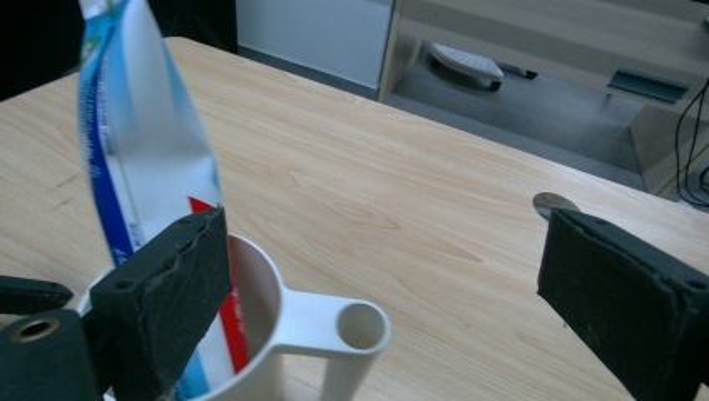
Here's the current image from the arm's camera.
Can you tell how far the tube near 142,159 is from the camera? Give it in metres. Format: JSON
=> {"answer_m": 0.125}
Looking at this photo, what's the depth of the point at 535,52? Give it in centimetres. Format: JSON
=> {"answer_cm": 124.9}
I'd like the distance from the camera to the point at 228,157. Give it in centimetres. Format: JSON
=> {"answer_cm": 35.0}
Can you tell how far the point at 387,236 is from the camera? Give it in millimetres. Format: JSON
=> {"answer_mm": 304}
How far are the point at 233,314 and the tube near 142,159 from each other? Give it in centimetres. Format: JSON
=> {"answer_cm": 6.5}
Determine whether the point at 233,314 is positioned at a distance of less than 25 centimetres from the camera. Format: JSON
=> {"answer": true}
